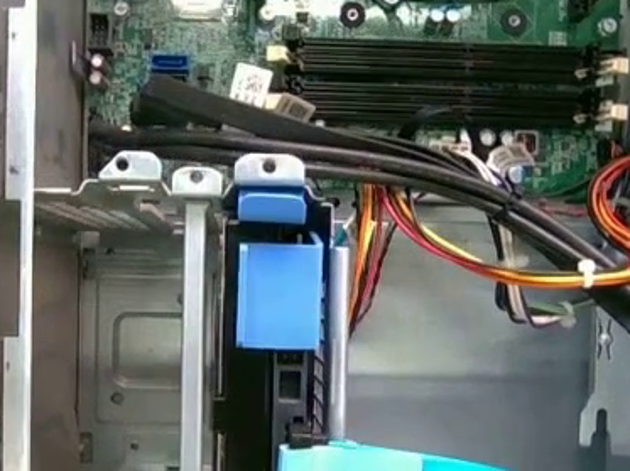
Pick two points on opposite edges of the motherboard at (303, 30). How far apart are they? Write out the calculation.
Real span ~ 24.4 cm
Edges: (90, 26), (619, 37)
Span in pixels = sqrt((619 - 90)**2 + (37 - 26)**2) = 529 px
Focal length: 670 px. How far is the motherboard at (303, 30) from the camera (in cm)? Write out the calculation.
Distance from the camera = focal length * real span / span in pixels = 670 * 24.4 / 529 = 30.9 cm
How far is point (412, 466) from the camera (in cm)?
16.0
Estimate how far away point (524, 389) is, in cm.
33.0
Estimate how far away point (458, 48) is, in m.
0.301
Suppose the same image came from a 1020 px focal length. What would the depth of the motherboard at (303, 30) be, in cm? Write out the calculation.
Distance from the camera = focal length * real span / span in pixels = 1020 * 24.4 / 529 = 47.0 cm
